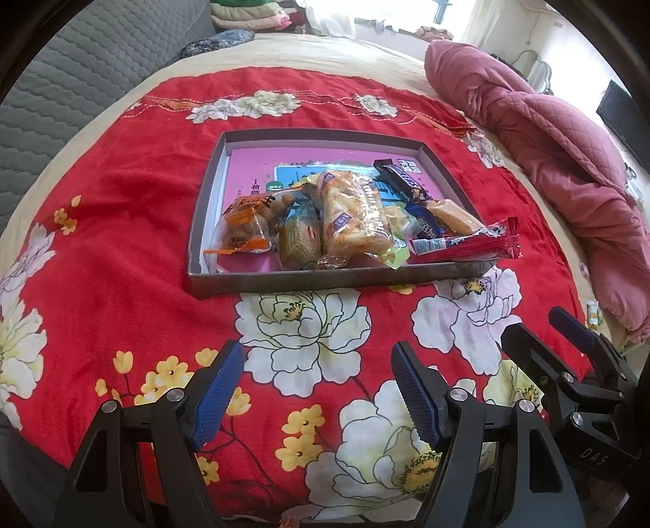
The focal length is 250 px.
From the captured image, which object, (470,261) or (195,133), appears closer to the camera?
(470,261)

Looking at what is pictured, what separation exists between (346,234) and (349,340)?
3.13 inches

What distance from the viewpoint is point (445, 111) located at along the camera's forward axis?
1.444ft

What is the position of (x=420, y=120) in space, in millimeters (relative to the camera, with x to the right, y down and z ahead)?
(208, -327, 414)

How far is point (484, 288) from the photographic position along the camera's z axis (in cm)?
23.2

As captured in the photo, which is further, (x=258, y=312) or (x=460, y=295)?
(x=460, y=295)

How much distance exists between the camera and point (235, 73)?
438 millimetres

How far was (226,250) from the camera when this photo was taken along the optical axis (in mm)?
195

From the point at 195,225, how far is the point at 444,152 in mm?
412

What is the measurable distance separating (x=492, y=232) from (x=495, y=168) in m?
0.392

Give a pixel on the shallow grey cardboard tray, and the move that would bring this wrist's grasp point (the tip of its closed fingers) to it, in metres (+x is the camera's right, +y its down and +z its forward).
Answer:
[325,280], offset (0.004, -0.033, 0.060)

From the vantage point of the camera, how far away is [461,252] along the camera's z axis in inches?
7.82

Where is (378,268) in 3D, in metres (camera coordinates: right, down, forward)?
(0.044, -0.007, 0.186)

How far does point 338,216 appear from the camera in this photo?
0.174 meters

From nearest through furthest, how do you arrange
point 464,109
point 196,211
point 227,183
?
point 196,211, point 227,183, point 464,109

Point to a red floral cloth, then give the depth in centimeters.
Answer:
(121,260), 17.8 centimeters

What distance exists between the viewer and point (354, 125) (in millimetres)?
356

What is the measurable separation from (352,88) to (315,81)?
0.288 feet

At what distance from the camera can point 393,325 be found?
0.199 m
